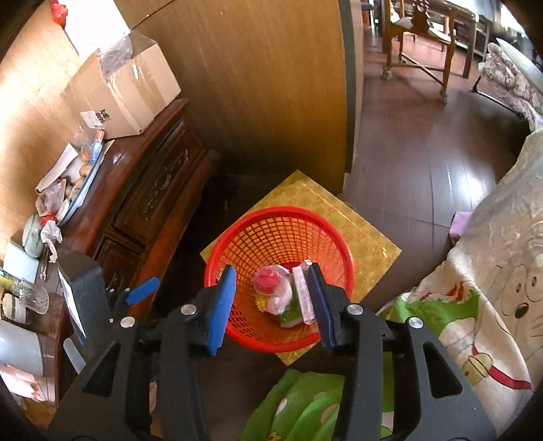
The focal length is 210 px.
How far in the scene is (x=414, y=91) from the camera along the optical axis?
0.900 metres

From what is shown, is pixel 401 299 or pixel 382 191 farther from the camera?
pixel 382 191

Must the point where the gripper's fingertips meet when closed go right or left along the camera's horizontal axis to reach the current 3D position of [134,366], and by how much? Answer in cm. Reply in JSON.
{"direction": "left", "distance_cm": 4.7}

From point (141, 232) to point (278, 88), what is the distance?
0.466m

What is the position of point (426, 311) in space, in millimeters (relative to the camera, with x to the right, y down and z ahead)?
(206, 128, 201)

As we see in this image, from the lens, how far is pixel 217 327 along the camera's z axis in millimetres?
74

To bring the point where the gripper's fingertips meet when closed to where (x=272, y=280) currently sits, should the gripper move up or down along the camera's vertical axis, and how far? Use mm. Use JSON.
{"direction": "down", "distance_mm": 79}

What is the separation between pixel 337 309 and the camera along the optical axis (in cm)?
7.7

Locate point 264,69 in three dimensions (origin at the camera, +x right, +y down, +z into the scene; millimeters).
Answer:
(-17, -325, 379)

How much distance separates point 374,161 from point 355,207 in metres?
0.228

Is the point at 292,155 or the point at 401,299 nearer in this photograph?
the point at 401,299

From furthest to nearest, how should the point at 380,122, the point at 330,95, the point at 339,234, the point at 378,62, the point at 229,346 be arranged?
the point at 378,62
the point at 380,122
the point at 229,346
the point at 330,95
the point at 339,234

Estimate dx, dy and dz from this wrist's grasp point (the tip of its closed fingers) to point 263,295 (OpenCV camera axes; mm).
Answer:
(-18, 118, 255)

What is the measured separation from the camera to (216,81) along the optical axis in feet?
1.452

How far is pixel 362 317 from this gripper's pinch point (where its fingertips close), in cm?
7.0

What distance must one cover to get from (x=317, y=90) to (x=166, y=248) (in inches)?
21.39

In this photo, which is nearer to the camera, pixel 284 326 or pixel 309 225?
pixel 309 225

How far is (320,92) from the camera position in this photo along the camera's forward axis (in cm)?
39.3

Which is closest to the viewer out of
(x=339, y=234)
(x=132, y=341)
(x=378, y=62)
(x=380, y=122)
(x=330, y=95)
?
(x=132, y=341)

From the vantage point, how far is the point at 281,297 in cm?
36.5

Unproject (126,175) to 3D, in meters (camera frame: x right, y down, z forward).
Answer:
(-0.309, -0.086, 0.355)

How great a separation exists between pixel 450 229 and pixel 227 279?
2.437ft

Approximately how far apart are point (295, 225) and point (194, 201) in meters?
0.361

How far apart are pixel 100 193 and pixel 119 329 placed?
0.441 metres

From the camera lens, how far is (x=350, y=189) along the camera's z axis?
69.0 centimetres

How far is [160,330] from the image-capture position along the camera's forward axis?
64 millimetres

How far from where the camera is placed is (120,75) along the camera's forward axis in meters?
0.281
